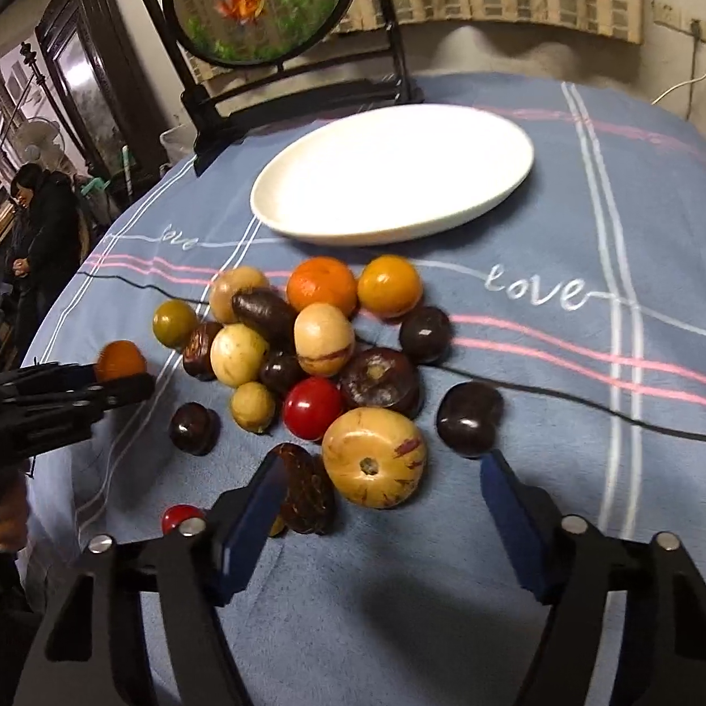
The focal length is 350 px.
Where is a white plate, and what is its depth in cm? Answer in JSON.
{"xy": [394, 174], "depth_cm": 29.0}
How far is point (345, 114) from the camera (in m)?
0.413
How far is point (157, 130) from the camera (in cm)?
104.2
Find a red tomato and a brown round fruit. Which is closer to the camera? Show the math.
Red tomato: pixel (311, 407), depth ≈ 16.7 cm
Brown round fruit: pixel (375, 450), depth ≈ 14.0 cm
Compare the depths: 14.0 < 16.7
Closer: brown round fruit
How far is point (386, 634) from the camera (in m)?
0.121
